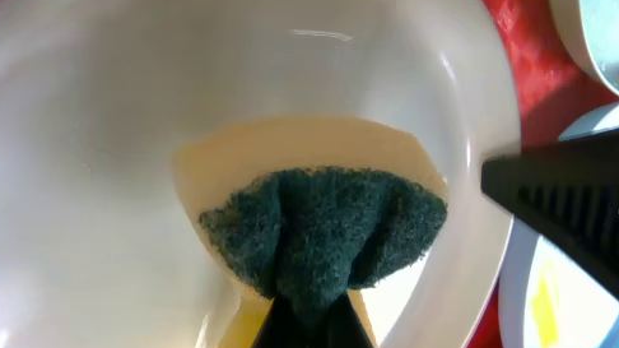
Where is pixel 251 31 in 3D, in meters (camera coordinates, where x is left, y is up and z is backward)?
(0.015, 0.036, -0.104)

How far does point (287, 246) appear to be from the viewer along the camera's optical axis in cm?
8.1

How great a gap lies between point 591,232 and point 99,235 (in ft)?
0.480

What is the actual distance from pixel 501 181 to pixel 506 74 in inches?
1.70

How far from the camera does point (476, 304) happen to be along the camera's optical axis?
0.182m

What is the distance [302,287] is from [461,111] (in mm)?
105

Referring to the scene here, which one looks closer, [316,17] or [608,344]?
[316,17]

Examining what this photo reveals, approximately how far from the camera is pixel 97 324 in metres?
0.107

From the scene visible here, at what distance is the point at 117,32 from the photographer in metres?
0.088

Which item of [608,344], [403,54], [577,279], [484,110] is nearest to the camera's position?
[403,54]

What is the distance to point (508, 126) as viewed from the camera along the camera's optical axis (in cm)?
16.8

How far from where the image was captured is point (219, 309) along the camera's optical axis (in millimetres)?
115

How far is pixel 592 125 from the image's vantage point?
0.202 metres

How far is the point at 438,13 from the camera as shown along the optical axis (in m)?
0.135

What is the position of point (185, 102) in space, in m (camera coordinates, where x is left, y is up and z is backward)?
(0.030, 0.017, -0.099)

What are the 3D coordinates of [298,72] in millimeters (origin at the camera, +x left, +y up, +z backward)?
(3, 29, -116)

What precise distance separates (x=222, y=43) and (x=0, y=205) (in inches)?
2.38

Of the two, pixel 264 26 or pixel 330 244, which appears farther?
pixel 264 26

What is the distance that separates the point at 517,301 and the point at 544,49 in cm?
11.6

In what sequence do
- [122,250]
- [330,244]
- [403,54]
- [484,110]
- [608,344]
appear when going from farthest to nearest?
[608,344] > [484,110] > [403,54] > [122,250] > [330,244]

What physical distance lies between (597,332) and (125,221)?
30.4cm

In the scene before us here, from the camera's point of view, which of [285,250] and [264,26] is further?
[264,26]

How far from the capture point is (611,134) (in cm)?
13.1
